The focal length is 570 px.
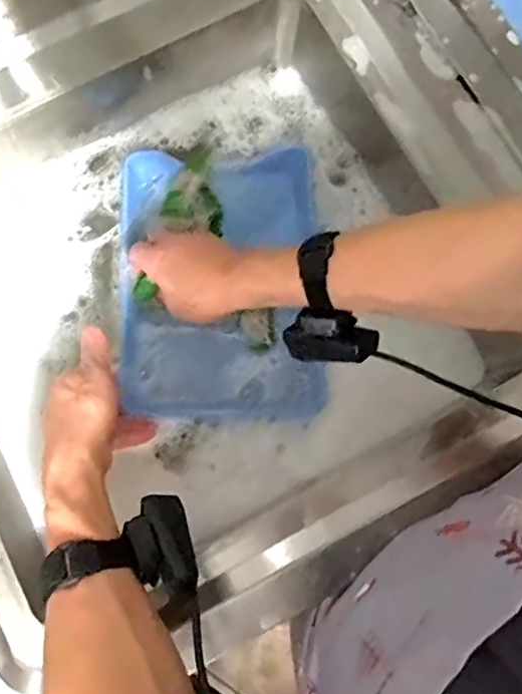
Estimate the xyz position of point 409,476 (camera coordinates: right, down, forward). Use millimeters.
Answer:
(120, 107, 483)

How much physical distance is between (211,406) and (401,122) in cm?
31.7

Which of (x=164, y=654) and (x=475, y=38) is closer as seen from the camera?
(x=164, y=654)

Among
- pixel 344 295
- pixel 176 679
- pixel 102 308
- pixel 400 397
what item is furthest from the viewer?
pixel 102 308

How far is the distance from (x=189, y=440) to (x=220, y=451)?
0.03 m

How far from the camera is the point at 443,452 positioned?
0.48 m

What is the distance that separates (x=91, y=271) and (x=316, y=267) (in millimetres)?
272

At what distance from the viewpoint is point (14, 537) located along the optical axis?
45.6cm

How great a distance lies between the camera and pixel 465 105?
51.5cm

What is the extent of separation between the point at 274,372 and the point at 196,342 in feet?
0.28

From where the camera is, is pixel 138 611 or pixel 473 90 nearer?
pixel 138 611

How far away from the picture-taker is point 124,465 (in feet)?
1.76

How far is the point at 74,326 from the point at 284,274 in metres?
0.25

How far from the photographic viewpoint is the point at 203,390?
0.57 metres

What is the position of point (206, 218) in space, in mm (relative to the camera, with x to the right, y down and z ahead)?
(-60, -140, 615)

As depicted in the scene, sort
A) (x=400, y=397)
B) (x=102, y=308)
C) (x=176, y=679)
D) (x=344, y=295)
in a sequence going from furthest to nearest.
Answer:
(x=102, y=308) → (x=400, y=397) → (x=344, y=295) → (x=176, y=679)

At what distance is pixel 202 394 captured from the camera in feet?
1.88

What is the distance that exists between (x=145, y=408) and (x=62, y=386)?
112mm

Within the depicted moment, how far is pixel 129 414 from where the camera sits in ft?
1.81

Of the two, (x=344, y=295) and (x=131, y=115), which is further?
(x=131, y=115)

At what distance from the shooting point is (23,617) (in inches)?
16.76

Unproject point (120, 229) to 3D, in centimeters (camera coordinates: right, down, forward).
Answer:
(-14.9, -12.5, 59.8)

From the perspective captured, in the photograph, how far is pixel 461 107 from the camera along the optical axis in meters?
0.52
